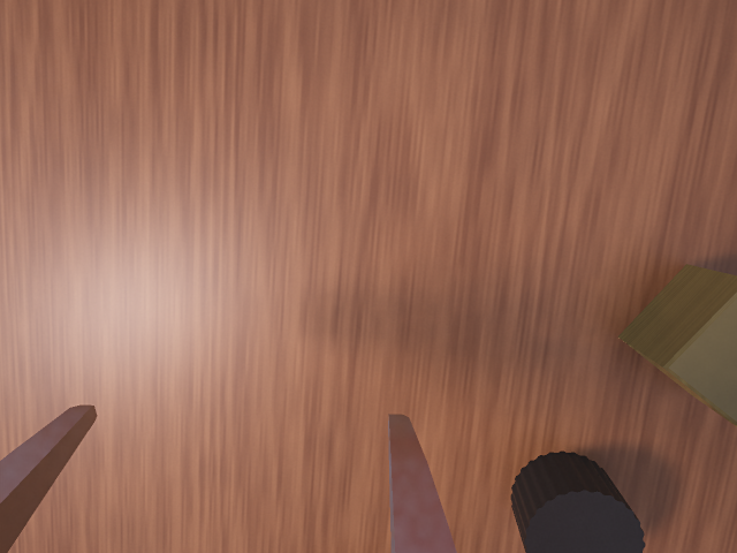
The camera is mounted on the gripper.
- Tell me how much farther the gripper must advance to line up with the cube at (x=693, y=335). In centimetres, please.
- ~1.9 cm
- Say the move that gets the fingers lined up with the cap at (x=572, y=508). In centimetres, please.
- 10.6 cm right, then 5.0 cm down
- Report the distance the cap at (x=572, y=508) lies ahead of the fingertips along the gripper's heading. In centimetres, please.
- ~1.1 cm
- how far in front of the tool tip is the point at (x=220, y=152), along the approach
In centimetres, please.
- ~8.2 cm
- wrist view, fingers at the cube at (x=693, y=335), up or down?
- up
